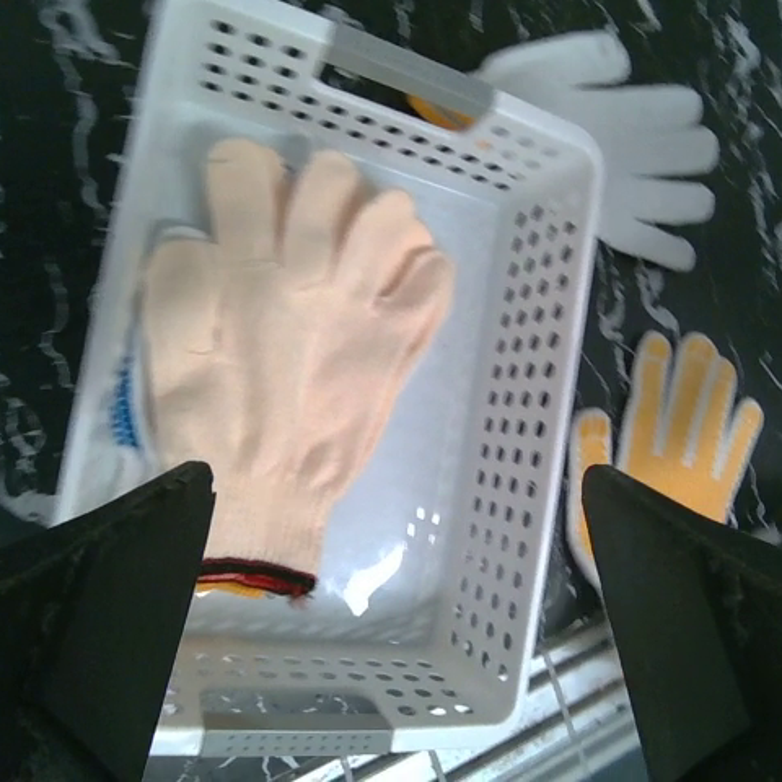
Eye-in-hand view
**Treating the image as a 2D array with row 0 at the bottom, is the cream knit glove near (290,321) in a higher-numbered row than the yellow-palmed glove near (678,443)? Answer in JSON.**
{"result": "yes"}

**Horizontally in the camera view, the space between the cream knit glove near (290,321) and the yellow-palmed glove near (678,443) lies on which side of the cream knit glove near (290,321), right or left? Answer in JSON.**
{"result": "right"}

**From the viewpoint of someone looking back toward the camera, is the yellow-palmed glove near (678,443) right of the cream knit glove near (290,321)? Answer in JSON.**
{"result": "no"}

